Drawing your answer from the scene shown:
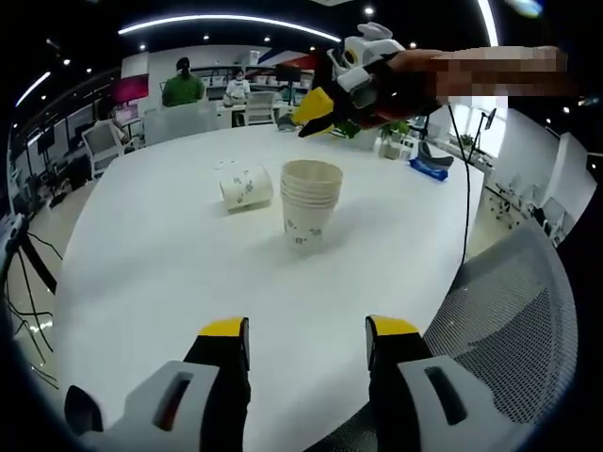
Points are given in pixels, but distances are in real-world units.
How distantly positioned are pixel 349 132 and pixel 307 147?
21.2 centimetres

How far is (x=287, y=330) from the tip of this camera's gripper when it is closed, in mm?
86

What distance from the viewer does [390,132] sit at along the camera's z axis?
724 mm

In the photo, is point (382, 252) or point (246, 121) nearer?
point (382, 252)

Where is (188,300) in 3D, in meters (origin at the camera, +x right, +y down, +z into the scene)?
(-0.138, 0.088, 0.193)

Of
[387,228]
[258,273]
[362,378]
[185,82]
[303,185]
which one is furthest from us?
[185,82]

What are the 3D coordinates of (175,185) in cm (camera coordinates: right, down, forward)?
(-32.0, -9.8, 40.7)

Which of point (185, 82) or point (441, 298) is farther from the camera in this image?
point (185, 82)

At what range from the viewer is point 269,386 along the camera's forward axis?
0.135 meters

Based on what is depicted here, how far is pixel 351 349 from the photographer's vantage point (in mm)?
172

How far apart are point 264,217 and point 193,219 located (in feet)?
0.424

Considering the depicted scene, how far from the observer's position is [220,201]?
36.8cm

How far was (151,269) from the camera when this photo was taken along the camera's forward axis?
214 mm

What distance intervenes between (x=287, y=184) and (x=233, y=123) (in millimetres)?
3019

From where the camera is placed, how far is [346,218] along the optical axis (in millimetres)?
361

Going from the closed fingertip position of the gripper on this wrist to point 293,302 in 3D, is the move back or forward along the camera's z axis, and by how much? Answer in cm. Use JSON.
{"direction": "forward", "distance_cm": 9.0}

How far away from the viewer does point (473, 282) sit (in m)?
0.248

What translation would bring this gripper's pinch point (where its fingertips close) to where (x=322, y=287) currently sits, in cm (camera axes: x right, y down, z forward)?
(2.3, 2.5, 11.2)

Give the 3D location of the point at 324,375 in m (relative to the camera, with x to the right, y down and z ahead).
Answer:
(0.017, 0.140, 0.149)

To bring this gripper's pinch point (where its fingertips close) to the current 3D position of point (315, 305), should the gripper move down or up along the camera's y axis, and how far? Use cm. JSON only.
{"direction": "down", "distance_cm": 4.0}

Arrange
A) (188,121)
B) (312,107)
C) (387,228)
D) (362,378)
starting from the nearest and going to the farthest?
1. (362,378)
2. (312,107)
3. (387,228)
4. (188,121)

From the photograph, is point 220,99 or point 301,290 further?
point 220,99

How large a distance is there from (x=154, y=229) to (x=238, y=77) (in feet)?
13.883

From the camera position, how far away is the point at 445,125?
3822 millimetres

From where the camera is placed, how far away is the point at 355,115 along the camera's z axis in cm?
22.1

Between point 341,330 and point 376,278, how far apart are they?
94 millimetres

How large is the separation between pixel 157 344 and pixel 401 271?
1.084 feet
